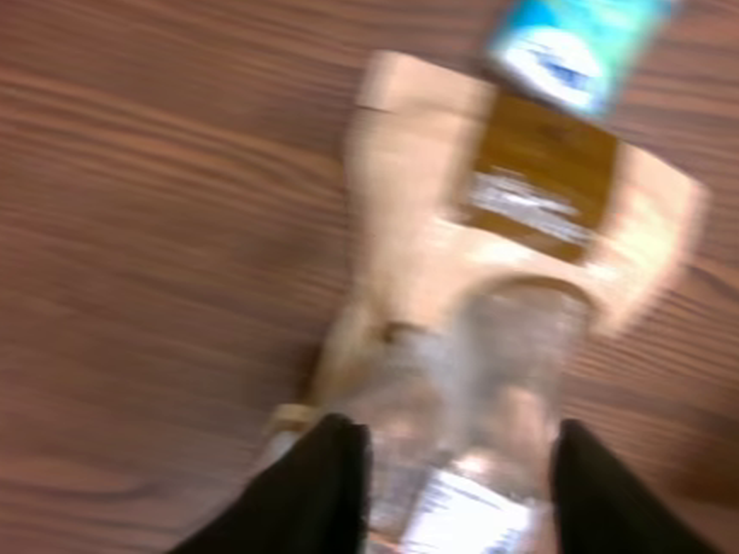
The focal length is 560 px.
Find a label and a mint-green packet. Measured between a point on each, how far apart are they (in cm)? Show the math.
Label: pixel (533, 193), depth ≈ 22.1 cm
Mint-green packet: pixel (594, 7), depth ≈ 22.9 cm
Difference in the image plane ≈ 8.3 cm
Depth difference = 22.9 − 22.1 = 0.8 cm
Distance = √(difference in the image plane² + depth difference²) = √(8.3² + 0.8²) = 8.3 cm
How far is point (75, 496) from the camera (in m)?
0.25
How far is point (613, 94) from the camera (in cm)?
26.2
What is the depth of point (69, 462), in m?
0.24
